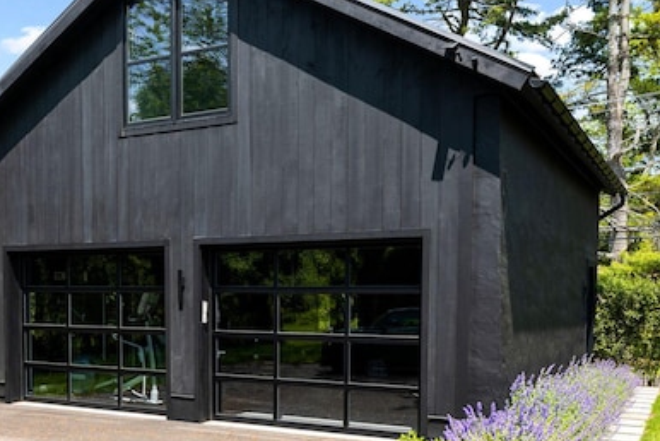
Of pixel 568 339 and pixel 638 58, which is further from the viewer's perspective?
pixel 638 58

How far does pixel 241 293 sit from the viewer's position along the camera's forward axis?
29.9 feet

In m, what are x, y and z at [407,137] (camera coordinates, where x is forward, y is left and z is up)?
(7.92, -0.86, 0.93)

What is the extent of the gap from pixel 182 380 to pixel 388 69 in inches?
186

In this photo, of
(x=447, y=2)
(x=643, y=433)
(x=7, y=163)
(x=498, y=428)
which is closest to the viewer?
(x=498, y=428)

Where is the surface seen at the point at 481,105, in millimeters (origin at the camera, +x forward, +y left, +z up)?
(7539, -1586, 1223)

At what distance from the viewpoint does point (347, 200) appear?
8246 millimetres

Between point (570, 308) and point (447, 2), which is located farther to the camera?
point (447, 2)

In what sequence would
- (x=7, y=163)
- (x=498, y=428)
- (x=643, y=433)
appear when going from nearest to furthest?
(x=498, y=428) < (x=643, y=433) < (x=7, y=163)

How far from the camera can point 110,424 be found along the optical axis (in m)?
9.10

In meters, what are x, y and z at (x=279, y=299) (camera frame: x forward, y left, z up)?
(8.92, 0.64, -0.99)

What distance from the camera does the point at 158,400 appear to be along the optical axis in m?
9.72

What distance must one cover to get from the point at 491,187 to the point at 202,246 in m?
3.76

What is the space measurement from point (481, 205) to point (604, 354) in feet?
25.1

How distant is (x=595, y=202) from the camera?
1441 cm

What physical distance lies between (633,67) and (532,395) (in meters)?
24.0

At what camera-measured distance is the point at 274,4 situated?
870 cm

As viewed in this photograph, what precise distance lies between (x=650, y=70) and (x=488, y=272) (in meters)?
23.5

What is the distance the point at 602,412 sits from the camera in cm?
846

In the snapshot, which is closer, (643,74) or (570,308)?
(570,308)

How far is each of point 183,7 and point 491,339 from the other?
583 centimetres

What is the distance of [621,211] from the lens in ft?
75.6

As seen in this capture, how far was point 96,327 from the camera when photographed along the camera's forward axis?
10187 millimetres
